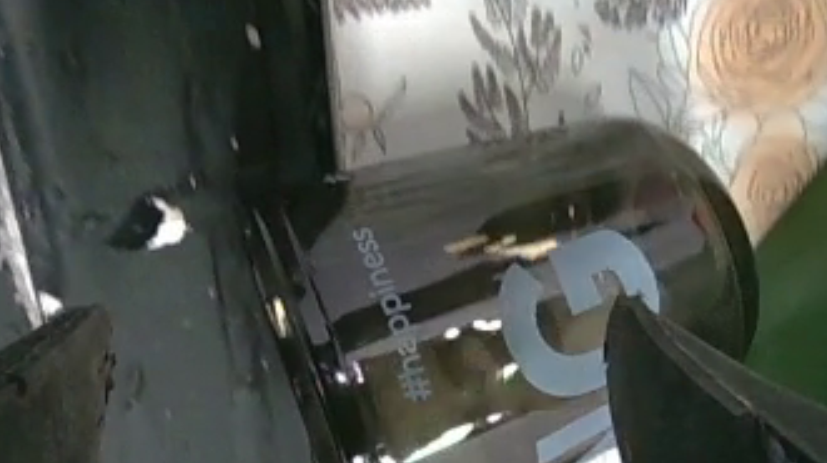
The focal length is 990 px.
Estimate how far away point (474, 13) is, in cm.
22.4
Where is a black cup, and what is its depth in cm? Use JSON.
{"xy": [442, 289], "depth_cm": 16.8}
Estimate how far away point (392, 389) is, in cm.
16.1
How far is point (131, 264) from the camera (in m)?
0.236
